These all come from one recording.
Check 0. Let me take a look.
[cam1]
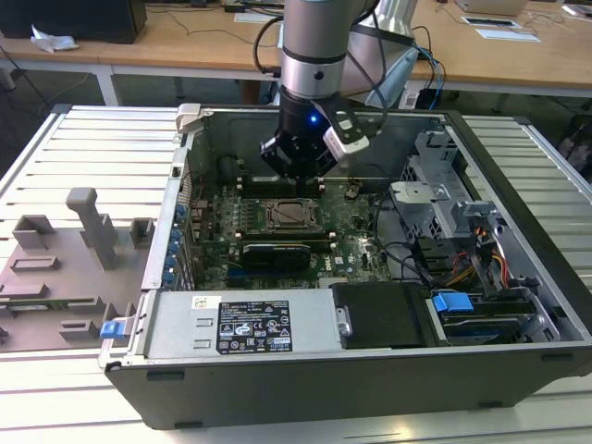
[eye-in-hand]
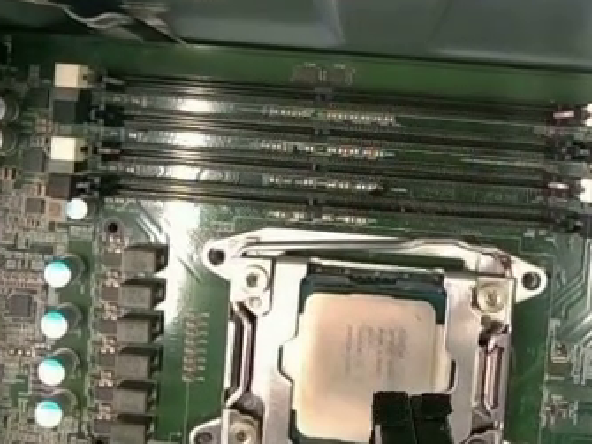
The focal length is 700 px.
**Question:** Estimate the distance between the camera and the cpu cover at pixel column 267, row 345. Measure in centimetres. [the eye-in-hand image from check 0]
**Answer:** Approximately 21.0 centimeters

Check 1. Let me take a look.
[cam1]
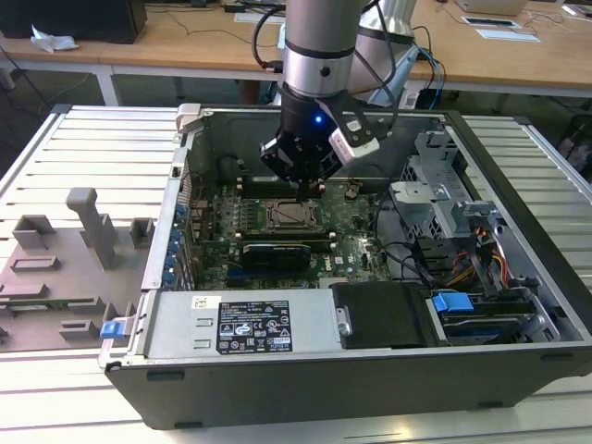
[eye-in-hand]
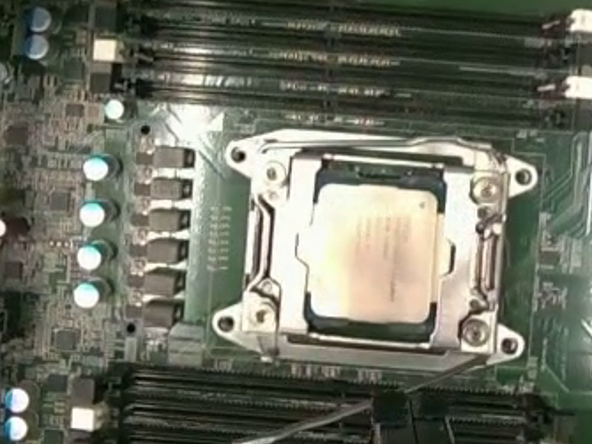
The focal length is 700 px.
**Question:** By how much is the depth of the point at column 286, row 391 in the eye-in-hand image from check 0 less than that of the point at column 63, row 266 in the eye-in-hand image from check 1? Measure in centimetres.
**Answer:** 3.3 centimeters

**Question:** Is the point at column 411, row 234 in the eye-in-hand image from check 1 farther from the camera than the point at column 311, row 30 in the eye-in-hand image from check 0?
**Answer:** Yes

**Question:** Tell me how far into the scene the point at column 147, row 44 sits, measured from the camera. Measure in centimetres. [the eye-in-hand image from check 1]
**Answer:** Approximately 23.0 centimeters

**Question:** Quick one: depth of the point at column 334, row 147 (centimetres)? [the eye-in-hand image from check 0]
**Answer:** Approximately 20.6 centimeters

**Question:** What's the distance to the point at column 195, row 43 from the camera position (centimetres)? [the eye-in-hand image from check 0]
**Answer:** Approximately 20.8 centimeters

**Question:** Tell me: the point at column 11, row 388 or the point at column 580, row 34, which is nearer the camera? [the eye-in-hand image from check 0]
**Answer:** The point at column 580, row 34

